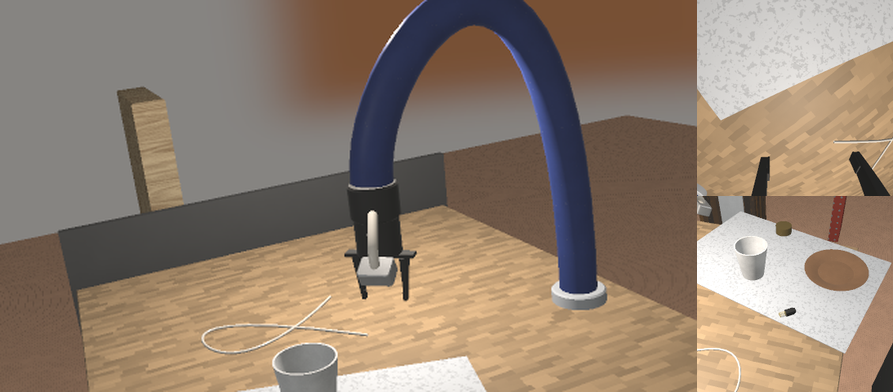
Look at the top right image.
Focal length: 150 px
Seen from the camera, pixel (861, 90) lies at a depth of 20.3 cm.
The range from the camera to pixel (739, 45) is 15.6 cm.
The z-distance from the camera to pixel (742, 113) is 19.7 cm.
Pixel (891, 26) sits 16.4 cm from the camera.
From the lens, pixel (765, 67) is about 17.2 cm away.
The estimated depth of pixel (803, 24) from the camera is 15.5 cm.
